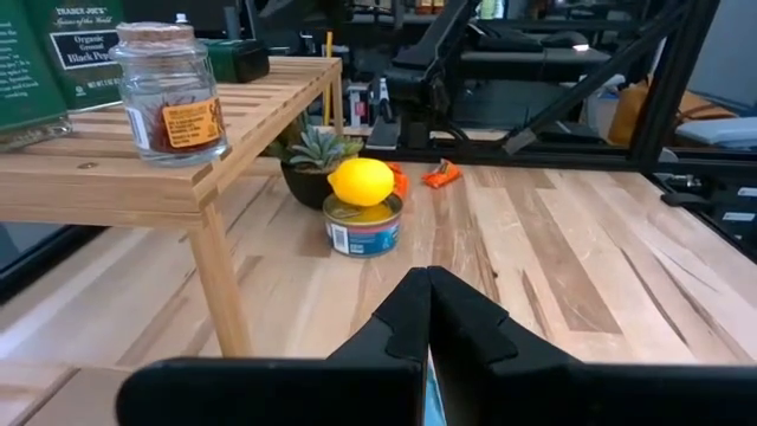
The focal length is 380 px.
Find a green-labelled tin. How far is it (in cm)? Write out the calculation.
Location: (361, 226)
Opposite edges: (327, 225), (399, 225)
Apparent span = 399 - 327 = 72 px
True span ≈ 7.6 cm
Depth = focal length · true span / apparent span = 380 · 7.6 / 72 = 40.1 cm
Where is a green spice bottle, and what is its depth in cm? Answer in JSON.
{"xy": [32, 105], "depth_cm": 20.7}
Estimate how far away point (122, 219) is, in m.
0.189
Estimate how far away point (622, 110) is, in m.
1.254
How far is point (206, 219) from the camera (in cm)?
19.3
